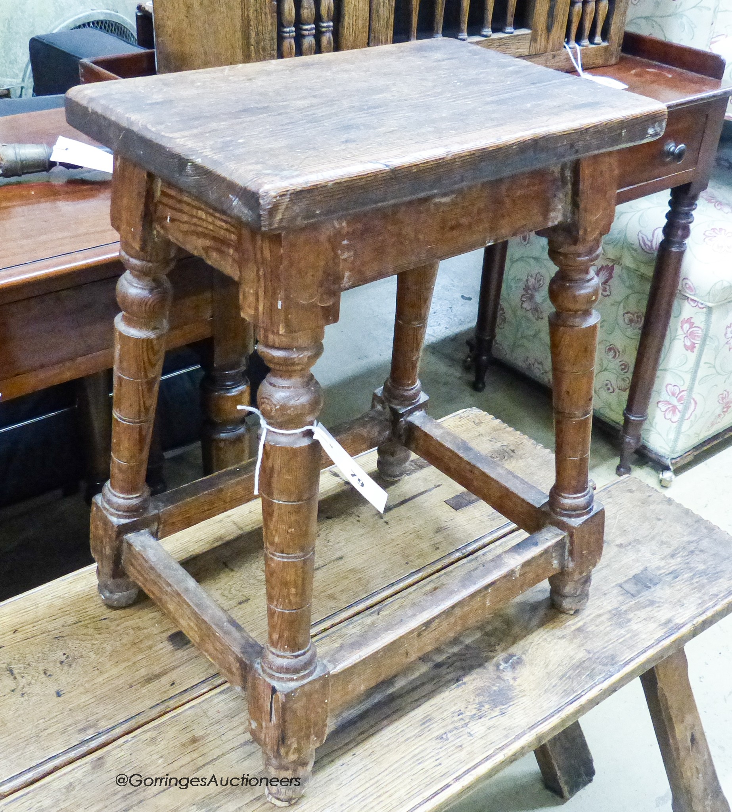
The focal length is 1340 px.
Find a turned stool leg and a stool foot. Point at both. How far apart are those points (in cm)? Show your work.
Turned stool leg: at (290, 566), depth: about 95.5 cm
Stool foot: at (287, 778), depth: about 101.0 cm
Offset in the image plane: about 16.6 cm
Depth offset = 101.0 - 95.5 = 5.5 cm
Total distance = sqrt(offset in the image plane^2 + depth offset^2) = sqrt(16.6^2 + 5.5^2) = 17.5 cm
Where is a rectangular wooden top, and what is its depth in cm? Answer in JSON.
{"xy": [354, 128], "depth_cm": 94.7}
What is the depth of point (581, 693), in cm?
110.5
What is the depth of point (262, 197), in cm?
83.0
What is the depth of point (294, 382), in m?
0.916
